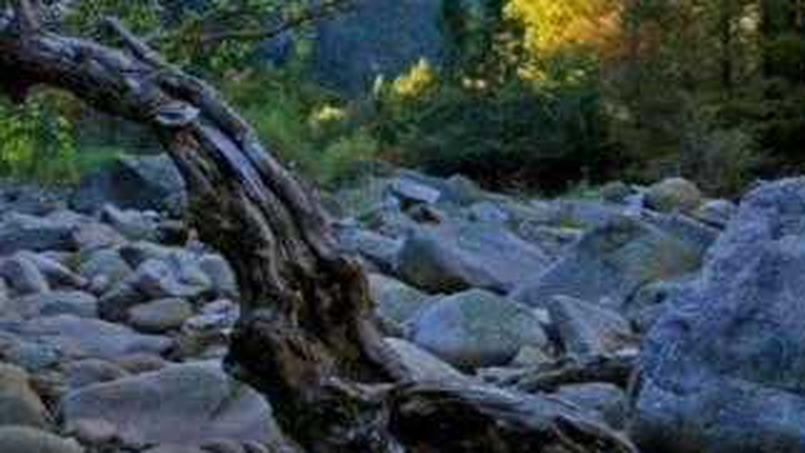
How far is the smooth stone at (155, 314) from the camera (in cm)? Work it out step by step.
Opposite edges: (126, 319), (192, 312)
True size ≈ 29.6 cm
Size in the image = √((192 − 126)² + (319 − 312)²) = 66 px
Focal length ≈ 1140 px
Distance = focal length × true size / size in the image = 1140 × 29.6 / 66 = 511.3 cm
